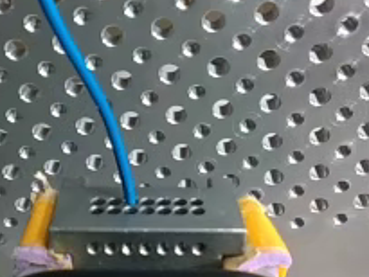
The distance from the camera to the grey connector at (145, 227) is 12.3 cm.
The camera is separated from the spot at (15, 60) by 21.7 cm.
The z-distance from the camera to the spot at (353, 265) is 28.8 cm.
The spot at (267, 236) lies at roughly 13.0 cm from the camera.
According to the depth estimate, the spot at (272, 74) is 22.5 cm from the camera.
